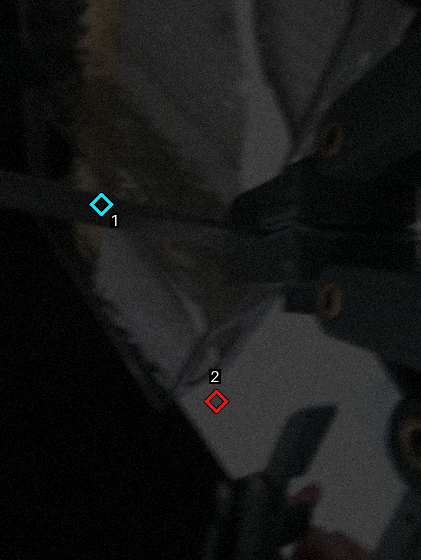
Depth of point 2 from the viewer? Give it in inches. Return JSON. {"answer_in": 18.5}
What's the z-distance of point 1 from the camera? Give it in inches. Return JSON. {"answer_in": 3.2}
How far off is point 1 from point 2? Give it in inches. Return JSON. {"answer_in": 16.4}
